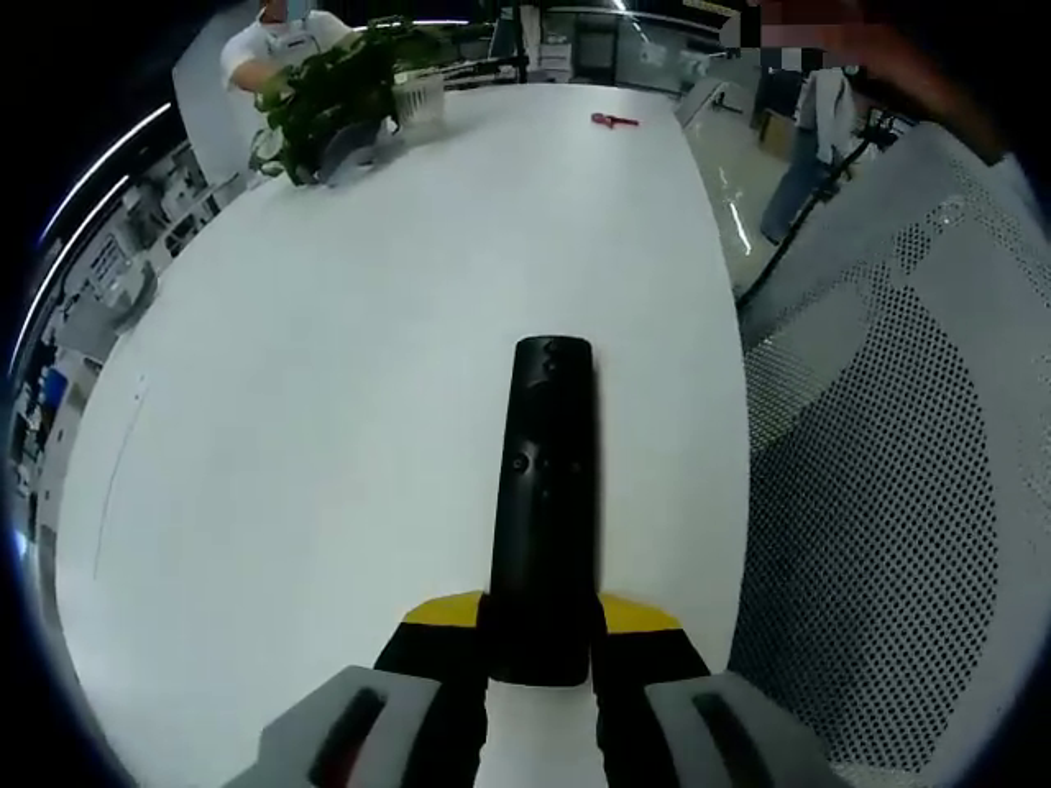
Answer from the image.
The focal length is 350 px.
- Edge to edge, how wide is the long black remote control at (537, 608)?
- 3.5 centimetres.
